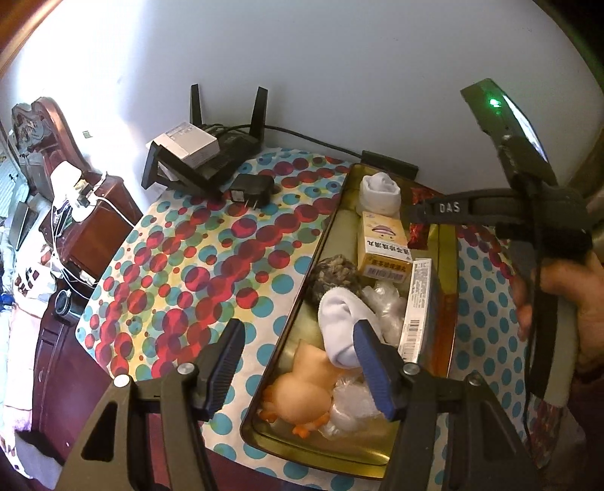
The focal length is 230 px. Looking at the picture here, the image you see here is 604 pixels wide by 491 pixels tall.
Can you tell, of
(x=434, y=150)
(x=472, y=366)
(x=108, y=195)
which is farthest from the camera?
(x=108, y=195)

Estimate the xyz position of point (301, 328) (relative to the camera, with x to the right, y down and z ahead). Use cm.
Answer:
(0.3, 6.8, 22.5)

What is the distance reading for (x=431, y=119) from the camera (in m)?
0.25

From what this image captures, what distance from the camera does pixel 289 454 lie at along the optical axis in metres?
0.14

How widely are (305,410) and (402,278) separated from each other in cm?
15.3

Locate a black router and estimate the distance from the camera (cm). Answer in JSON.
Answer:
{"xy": [213, 162], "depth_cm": 30.8}

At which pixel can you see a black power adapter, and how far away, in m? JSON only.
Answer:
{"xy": [251, 191], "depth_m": 0.291}

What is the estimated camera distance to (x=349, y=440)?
0.17m

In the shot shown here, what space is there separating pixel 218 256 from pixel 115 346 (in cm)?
18.1

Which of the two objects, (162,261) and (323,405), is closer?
(323,405)

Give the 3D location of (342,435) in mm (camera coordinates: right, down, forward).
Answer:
(38, 148, 152)

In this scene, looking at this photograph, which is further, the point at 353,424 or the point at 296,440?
the point at 296,440

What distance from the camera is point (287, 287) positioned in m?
0.25

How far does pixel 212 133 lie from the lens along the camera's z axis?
1.048 ft

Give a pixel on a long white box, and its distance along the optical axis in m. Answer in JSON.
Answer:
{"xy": [417, 306], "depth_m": 0.172}

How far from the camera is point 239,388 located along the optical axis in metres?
0.20

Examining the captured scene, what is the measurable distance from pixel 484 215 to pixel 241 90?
1.320ft

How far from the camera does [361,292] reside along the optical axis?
0.676ft

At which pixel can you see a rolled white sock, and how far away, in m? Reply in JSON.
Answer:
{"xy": [379, 191], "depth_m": 0.248}

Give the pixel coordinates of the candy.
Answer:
(419, 234)

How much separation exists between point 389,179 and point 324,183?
10.9cm

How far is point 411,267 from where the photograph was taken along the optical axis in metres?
0.20

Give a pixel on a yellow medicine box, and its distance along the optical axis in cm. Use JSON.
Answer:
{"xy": [383, 246], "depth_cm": 21.5}
